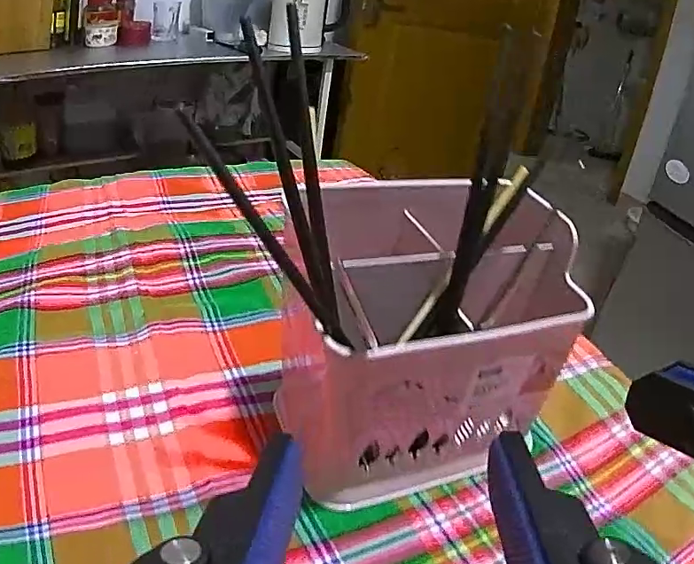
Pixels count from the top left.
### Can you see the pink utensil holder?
yes

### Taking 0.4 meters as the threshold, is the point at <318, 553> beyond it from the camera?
no

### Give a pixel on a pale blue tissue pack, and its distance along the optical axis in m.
not visible

